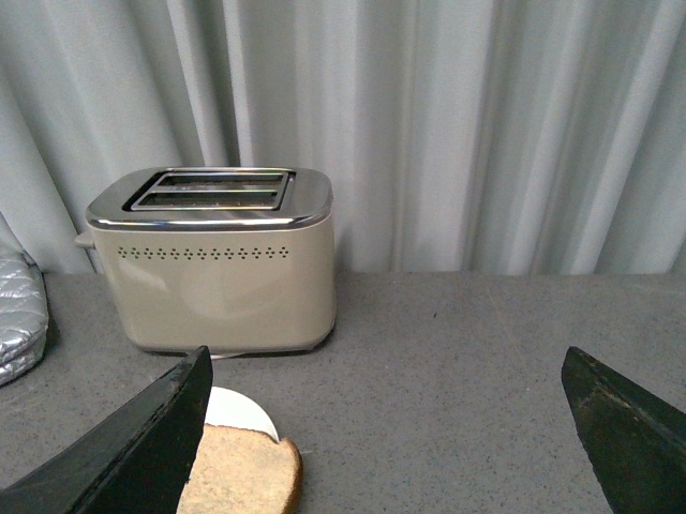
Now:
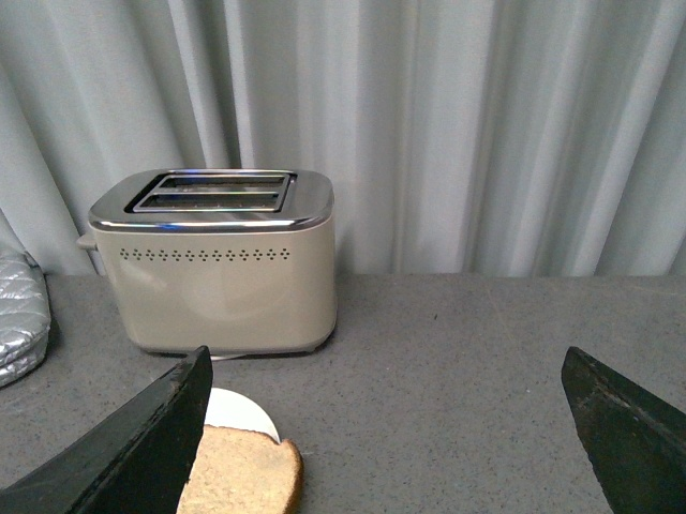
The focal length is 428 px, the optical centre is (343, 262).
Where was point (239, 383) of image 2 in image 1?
[238, 382]
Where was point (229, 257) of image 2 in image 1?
[228, 255]
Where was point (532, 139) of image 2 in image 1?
[531, 137]
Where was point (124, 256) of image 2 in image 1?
[123, 254]
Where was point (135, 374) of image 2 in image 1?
[134, 373]
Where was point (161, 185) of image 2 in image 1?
[159, 183]
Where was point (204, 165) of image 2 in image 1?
[202, 163]
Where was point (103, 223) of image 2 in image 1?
[101, 221]
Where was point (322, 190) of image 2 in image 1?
[321, 188]
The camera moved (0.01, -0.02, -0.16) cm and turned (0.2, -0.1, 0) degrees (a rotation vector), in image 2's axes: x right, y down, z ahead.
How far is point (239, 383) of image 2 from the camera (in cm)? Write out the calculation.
Same point in image 1: (238, 382)
Lens distortion: small
With the camera's turn undone = (238, 382) rotated by (-0.2, 0.1, 0) degrees = (239, 384)
Parallax in y = 384 - 383 = 1 px, too small to triangulate
Depth ≈ 47.0 cm
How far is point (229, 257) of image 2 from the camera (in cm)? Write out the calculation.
Same point in image 1: (228, 255)
Lens distortion: small
With the camera's turn undone = (228, 255) rotated by (-0.2, 0.1, 0) degrees = (229, 256)
Parallax in y = 256 - 257 = -1 px, too small to triangulate
Depth ≈ 42.3 cm
